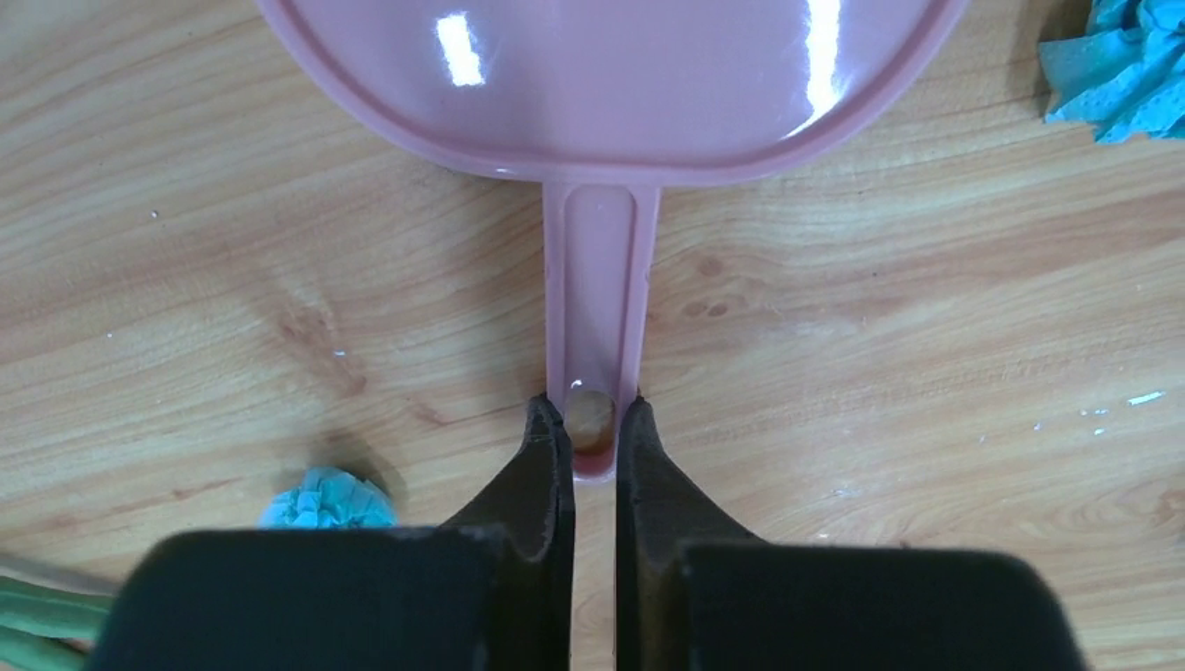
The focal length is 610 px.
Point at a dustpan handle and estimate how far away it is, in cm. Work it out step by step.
Pixel: (598, 217)
Edge pixels: (546, 302), (646, 306)
Apparent size = sqrt((646 - 546)^2 + (306 - 302)^2) = 100 px
Physical size ≈ 2.2 cm
Depth = focal length * physical size / apparent size = 610 * 2.2 / 100 = 13.4 cm
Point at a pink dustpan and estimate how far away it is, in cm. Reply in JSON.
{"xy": [611, 98], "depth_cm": 10.9}
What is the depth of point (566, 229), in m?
0.12
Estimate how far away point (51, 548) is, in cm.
17.3
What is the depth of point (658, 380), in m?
0.15
